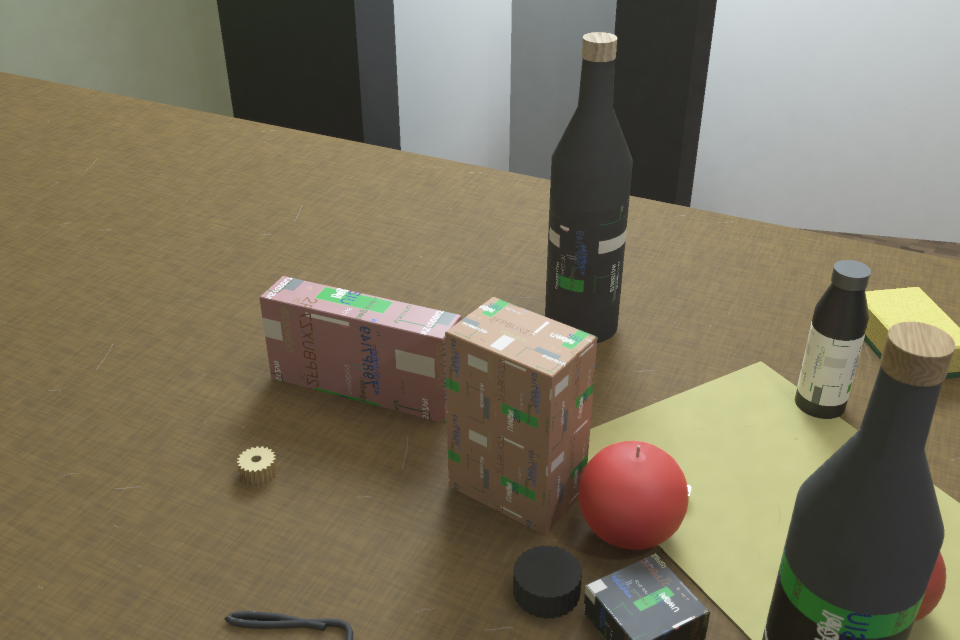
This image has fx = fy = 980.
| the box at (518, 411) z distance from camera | 72.6 cm |
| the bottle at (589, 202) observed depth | 90.6 cm |
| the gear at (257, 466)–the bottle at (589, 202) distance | 37.7 cm |
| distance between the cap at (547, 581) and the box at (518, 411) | 12.4 cm |
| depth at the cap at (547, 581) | 70.7 cm |
